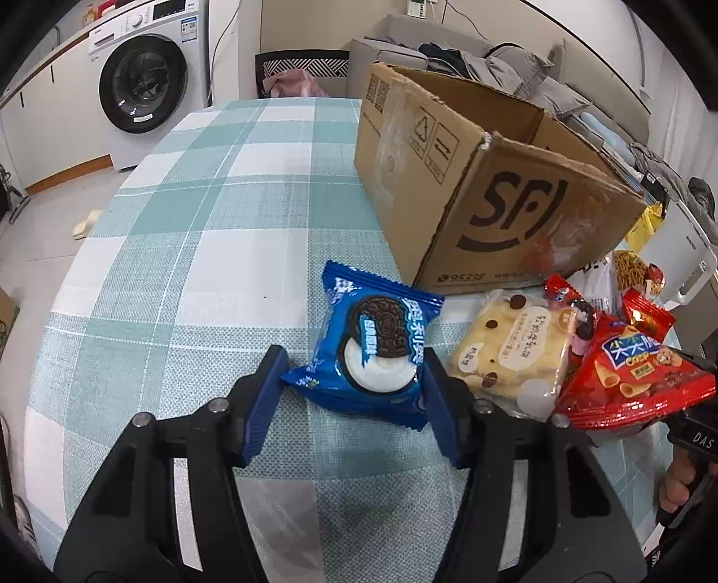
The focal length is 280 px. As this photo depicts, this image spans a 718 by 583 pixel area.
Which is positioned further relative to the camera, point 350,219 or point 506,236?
point 350,219

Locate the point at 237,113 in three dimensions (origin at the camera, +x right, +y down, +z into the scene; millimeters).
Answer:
(-217, -318, 417)

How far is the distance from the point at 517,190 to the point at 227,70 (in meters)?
1.595

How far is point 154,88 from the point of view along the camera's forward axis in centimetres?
98.6

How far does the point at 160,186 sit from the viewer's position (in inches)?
10.18

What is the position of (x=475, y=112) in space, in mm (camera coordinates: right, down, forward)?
(143, -197, 253)

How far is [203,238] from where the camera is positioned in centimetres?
21.3

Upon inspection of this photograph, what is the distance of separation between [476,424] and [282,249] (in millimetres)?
187

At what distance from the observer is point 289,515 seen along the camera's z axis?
10.2 cm

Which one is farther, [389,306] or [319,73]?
[319,73]

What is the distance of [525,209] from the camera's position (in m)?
0.133

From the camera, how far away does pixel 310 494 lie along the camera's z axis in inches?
4.41

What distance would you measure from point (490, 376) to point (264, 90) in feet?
6.931

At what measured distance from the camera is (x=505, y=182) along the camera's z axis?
4.59 inches

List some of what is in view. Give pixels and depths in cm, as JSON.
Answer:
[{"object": "open cardboard box", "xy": [494, 189], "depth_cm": 12.0}, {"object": "blue cookie packet", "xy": [373, 345], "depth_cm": 11.2}, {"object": "checked tablecloth", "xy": [180, 269], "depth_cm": 18.9}]

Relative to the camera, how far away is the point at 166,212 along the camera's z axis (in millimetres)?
231

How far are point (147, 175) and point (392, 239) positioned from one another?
330mm

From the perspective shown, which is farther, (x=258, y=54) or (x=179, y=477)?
(x=258, y=54)
